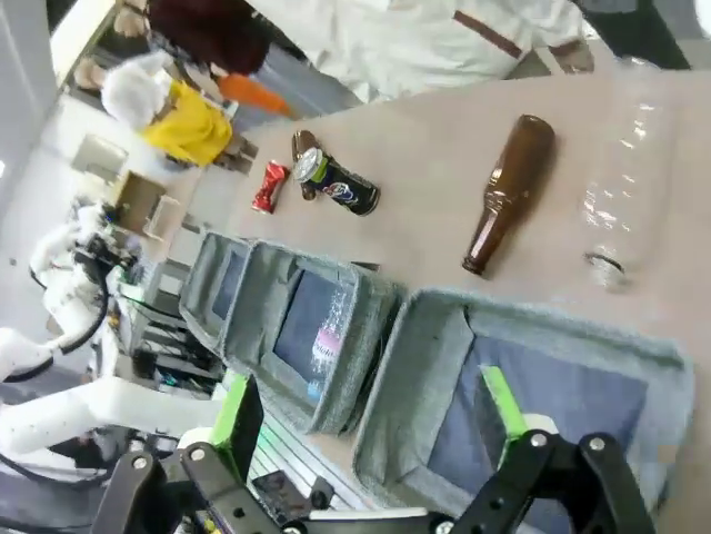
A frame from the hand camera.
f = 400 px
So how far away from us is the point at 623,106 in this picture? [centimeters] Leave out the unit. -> 36.7
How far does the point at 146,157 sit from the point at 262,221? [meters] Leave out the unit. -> 4.633
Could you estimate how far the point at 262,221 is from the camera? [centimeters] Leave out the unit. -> 92.7
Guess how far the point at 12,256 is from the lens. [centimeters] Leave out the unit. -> 346.3
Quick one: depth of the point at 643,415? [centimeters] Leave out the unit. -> 26.6
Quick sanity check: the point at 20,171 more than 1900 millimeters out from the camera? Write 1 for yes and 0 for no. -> 1
